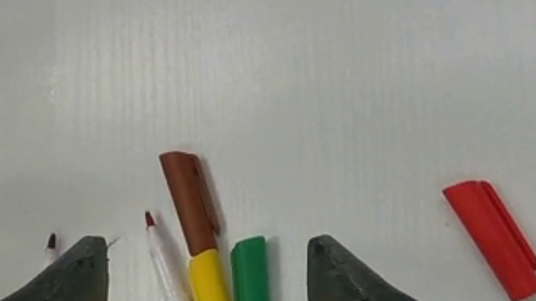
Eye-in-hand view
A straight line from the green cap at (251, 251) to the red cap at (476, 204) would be 7.9 cm long.
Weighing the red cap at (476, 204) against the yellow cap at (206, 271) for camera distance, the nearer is the red cap.
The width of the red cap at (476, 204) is 1.3 cm.
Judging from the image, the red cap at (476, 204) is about 4.0 cm long.
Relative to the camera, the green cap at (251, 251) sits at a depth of 24.0 cm.
